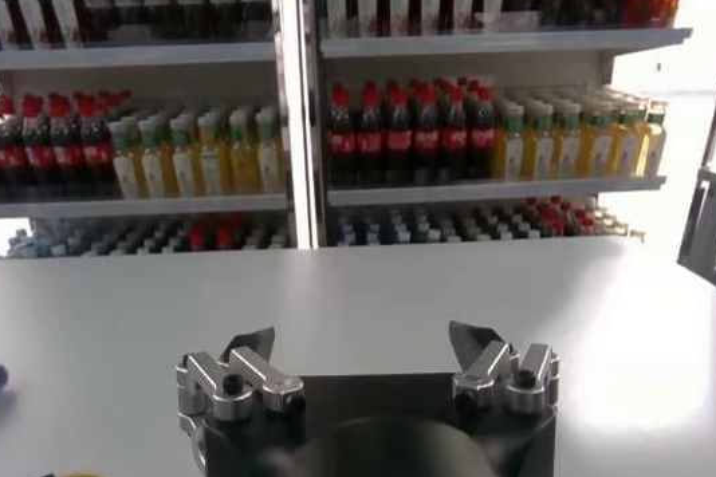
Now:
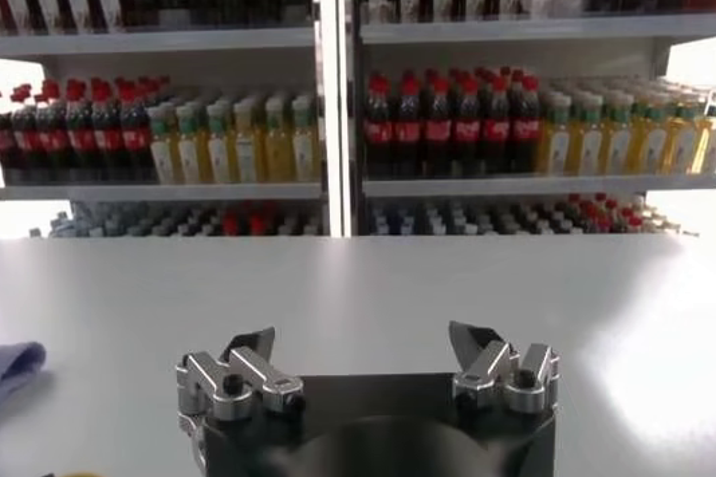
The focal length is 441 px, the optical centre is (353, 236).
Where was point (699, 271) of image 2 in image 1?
[634, 267]
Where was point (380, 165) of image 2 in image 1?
[344, 175]
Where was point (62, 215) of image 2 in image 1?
[21, 232]
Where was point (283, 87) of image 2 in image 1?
[246, 101]
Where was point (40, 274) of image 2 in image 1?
[1, 294]
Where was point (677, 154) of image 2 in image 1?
[622, 158]
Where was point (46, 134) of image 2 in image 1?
[1, 151]
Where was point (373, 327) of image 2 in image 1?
[335, 333]
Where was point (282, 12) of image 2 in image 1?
[243, 27]
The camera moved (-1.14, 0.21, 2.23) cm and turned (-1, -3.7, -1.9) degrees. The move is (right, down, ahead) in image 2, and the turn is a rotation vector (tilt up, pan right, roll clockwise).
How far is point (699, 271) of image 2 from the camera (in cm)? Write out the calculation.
In image 1: (634, 267)
Lens distortion: small
With the camera's turn undone = (634, 267) rotated by (1, 3.7, 1.9) degrees = (674, 271)
Parallax in x = 674 − 699 = -25 px
Pixels from centre = 674 − 353 = 321 px
Depth = (focal length × move right − pixels from centre × move ahead) / parallax = (441 × (-1.14) − 321 × 2.23) / (-25) = (-502.74 − 715.83) / (-25) = -1218.57 / (-25) = 48.7 cm
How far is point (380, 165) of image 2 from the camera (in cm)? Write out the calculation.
In image 1: (344, 175)
Lens distortion: small
With the camera's turn undone = (344, 175) rotated by (1, 3.7, 1.9) degrees = (375, 167)
Parallax in x = 375 − 380 = -5 px, too small to triangulate
Depth by eye ≈ 110.9 cm
